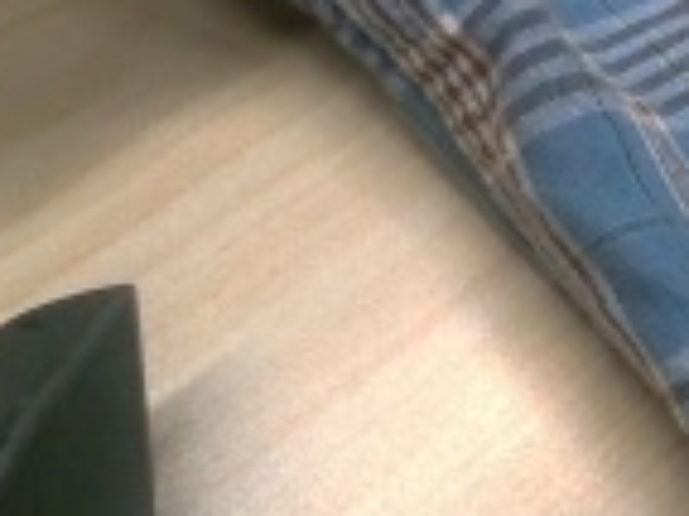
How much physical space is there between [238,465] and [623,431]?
41 mm

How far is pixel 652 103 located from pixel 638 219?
0.03 metres

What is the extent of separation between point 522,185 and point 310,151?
2.7 centimetres

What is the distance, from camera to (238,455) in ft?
0.35

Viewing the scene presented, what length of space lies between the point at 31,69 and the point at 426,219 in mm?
54

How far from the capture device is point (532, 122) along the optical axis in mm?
116

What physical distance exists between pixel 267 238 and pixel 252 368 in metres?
0.02

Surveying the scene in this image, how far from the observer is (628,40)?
13.7cm

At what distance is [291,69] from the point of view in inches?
5.34

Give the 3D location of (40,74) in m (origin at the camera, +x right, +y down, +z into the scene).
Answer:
(-0.038, -0.023, 0.134)

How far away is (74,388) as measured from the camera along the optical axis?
0.257ft

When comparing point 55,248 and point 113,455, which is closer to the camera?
point 113,455

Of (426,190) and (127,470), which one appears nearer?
(127,470)

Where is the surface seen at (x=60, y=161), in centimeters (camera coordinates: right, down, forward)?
(-3.3, -1.1, 12.7)

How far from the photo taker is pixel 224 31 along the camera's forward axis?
139mm

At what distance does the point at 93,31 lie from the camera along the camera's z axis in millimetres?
138

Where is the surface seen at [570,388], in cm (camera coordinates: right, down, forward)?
(2.5, 1.4, 11.2)

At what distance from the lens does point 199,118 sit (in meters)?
0.13

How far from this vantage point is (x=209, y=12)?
141mm
